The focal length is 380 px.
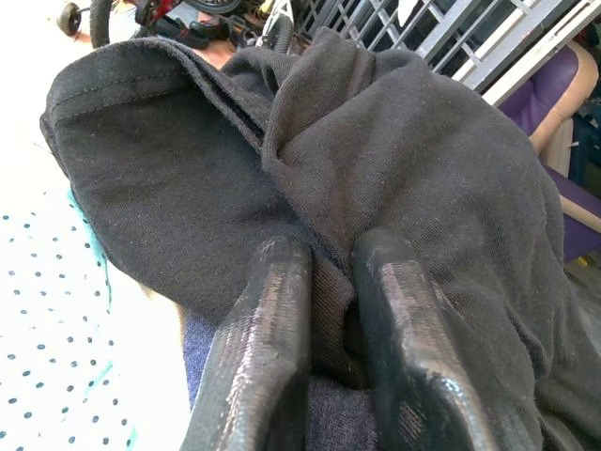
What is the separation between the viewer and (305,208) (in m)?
0.10

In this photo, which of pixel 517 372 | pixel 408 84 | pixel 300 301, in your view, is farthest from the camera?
pixel 408 84

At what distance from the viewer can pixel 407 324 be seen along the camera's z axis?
2.37 inches

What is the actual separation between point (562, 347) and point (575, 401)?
0.059ft

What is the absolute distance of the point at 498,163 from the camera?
126 mm

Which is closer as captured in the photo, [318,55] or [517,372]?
[517,372]

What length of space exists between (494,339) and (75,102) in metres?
0.13

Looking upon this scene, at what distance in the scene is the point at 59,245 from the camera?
11.4 cm

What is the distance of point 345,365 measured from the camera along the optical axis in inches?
3.22

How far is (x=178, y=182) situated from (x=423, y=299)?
7.8 cm

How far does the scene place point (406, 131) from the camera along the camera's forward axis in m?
0.12

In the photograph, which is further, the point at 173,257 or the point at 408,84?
the point at 408,84

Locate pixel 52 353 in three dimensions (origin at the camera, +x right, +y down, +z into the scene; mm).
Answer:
(-67, 35, 101)

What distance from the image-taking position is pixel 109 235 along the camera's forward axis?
108mm

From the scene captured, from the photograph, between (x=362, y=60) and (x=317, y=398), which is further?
(x=362, y=60)

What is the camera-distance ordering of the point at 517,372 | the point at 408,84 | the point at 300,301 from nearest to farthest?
the point at 300,301
the point at 517,372
the point at 408,84

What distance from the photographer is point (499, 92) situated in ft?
3.09

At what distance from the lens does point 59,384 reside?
0.328 feet

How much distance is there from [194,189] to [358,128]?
0.05m

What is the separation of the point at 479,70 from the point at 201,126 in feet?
3.02

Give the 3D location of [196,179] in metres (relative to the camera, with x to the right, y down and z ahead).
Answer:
(-0.031, -0.012, 0.113)

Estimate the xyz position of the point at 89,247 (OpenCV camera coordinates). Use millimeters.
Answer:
(-64, 8, 115)

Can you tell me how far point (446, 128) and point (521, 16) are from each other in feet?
2.95
